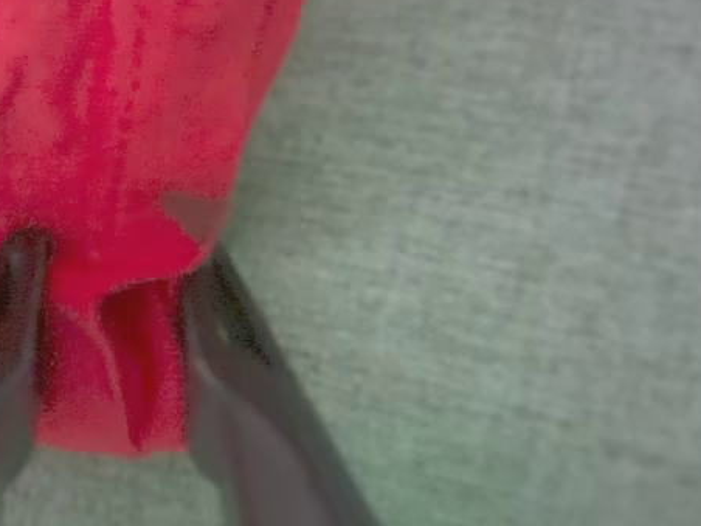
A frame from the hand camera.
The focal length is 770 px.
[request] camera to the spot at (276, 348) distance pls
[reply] 0.080 m
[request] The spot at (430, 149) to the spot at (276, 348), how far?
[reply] 0.033 m
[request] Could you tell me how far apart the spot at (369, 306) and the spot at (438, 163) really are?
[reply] 0.019 m
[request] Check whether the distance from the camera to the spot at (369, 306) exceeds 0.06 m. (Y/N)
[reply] Y
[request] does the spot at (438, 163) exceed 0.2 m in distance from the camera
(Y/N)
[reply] N
